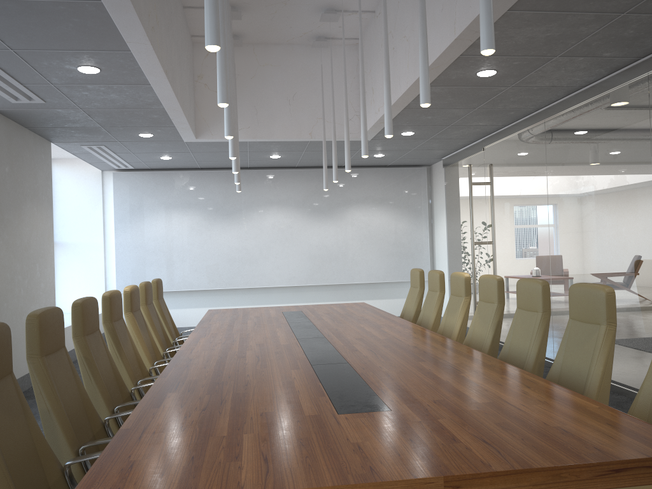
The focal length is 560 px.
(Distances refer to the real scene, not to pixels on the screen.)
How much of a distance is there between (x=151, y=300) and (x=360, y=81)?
3.40 m

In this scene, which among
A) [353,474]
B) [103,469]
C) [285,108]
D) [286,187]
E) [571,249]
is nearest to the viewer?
[353,474]

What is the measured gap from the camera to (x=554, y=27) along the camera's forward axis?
4.77 metres

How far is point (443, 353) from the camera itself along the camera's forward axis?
4.20 m

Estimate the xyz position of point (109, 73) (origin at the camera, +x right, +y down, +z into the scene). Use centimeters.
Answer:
(-213, -168, 555)

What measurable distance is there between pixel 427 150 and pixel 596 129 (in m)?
4.27

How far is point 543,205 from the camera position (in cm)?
773

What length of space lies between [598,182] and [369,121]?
333 centimetres

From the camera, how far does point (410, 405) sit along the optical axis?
9.26 feet

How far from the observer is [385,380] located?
11.1ft

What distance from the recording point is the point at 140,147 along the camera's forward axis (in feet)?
30.6

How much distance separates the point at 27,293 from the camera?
24.9ft

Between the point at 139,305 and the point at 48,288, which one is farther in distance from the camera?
the point at 48,288

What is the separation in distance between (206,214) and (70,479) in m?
9.15

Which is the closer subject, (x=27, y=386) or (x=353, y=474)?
(x=353, y=474)

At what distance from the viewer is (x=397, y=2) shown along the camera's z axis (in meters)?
6.69

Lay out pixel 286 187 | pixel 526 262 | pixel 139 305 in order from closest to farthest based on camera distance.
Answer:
pixel 139 305 → pixel 526 262 → pixel 286 187

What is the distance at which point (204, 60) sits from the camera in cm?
881

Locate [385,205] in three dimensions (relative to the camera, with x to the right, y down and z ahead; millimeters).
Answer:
(1289, -848, 12223)

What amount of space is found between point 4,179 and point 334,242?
6.62m

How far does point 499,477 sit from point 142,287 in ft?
16.7

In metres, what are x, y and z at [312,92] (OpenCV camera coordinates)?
(-0.21, -2.44, 9.03)

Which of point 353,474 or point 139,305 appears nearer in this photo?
point 353,474
